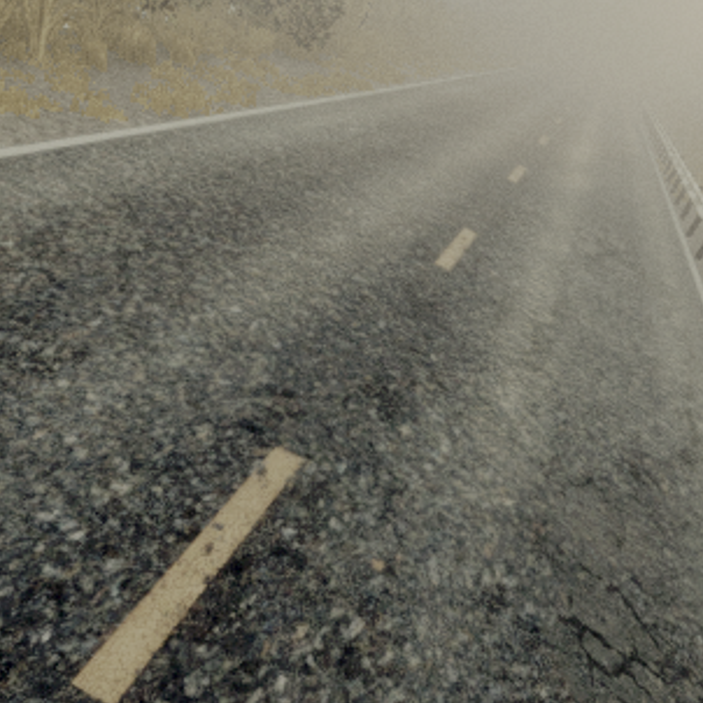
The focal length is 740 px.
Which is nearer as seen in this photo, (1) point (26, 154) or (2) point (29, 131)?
(1) point (26, 154)

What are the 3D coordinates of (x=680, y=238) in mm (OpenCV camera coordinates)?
(6914, -2337, 15108)

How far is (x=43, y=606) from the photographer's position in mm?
2879

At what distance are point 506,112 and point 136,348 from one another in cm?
1837

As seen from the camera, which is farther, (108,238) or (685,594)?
(108,238)

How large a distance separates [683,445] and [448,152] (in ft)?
26.4

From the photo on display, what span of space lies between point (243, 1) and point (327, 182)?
34.9 ft

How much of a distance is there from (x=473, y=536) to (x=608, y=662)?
95 centimetres

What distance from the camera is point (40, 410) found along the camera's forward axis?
3.82m

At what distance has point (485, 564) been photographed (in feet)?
13.0

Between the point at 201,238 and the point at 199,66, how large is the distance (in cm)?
737

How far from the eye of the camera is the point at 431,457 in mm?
4663

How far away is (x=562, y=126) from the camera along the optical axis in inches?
903

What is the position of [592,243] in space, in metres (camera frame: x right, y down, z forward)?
(3.77, -1.66, 11.33)

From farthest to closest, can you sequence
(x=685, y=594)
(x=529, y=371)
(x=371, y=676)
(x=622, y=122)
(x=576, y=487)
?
(x=622, y=122), (x=529, y=371), (x=576, y=487), (x=685, y=594), (x=371, y=676)

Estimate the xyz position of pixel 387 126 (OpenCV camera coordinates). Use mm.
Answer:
(694, -3921, 13169)

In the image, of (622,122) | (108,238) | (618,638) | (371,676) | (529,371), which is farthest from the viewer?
(622,122)

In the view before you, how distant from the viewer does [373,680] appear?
308cm

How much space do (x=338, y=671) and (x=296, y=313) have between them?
3116 millimetres

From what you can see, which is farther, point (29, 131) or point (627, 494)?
point (29, 131)

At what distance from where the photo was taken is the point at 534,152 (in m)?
16.5

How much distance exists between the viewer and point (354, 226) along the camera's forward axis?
7883 millimetres
